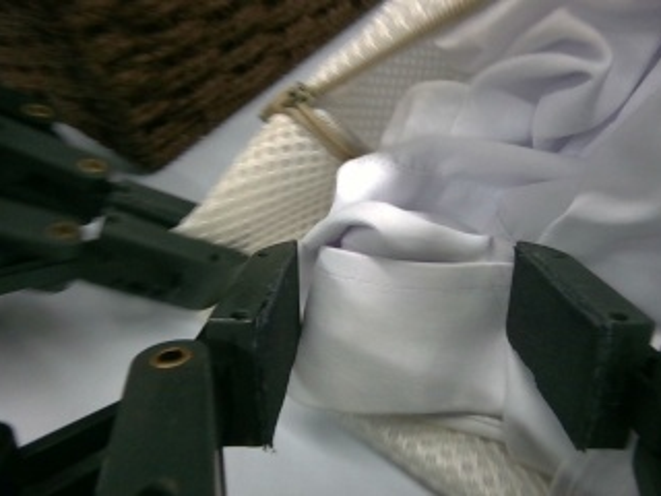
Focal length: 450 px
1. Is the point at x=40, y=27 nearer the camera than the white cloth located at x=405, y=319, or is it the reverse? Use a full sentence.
Of the point at x=40, y=27 and the white cloth located at x=405, y=319, the lower depth value goes to the white cloth located at x=405, y=319.
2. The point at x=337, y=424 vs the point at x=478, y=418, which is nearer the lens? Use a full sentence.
Between the point at x=337, y=424 and the point at x=478, y=418, the lens is nearest to the point at x=478, y=418.
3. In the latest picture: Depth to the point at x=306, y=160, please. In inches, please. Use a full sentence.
Measured from the camera, the point at x=306, y=160 is 5.0 inches away.
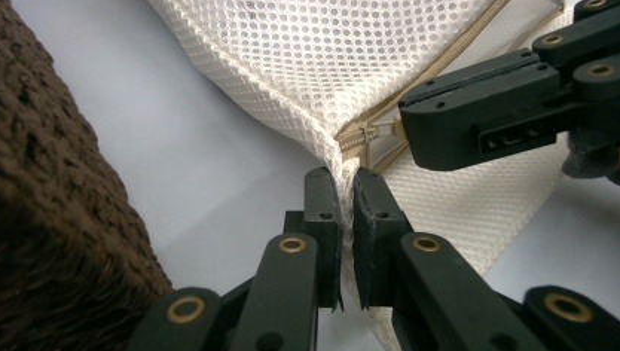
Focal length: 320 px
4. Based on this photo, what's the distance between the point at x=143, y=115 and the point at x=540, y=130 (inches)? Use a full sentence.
Measured in 3D, the distance from the point at x=143, y=115 to the point at x=540, y=130 is 6.3 inches.
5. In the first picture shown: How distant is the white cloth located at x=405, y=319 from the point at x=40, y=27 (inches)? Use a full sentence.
The point at x=40, y=27 and the white cloth located at x=405, y=319 are 5.8 inches apart.
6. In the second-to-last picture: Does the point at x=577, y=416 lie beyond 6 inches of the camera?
nope
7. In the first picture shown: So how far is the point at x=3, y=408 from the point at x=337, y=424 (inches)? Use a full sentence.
A straight line from the point at x=3, y=408 to the point at x=337, y=424 would be 3.8 inches long.
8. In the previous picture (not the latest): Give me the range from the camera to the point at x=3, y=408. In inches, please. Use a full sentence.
From where the picture was taken, the point at x=3, y=408 is about 5.2 inches away.
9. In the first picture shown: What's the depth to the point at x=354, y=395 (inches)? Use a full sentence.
Seen from the camera, the point at x=354, y=395 lies at a depth of 3.5 inches.
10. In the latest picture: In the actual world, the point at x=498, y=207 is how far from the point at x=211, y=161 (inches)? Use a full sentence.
The segment joining the point at x=498, y=207 and the point at x=211, y=161 has a length of 5.1 inches.
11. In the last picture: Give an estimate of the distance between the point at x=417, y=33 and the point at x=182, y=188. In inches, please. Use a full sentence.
Between the point at x=417, y=33 and the point at x=182, y=188, the distance is 4.4 inches.
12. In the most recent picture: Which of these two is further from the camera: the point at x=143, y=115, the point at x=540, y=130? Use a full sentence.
Looking at the point at x=143, y=115 and the point at x=540, y=130, the one further back is the point at x=143, y=115.
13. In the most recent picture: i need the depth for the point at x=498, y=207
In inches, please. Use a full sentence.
Along the camera's viewing axis, the point at x=498, y=207 is 5.6 inches out.
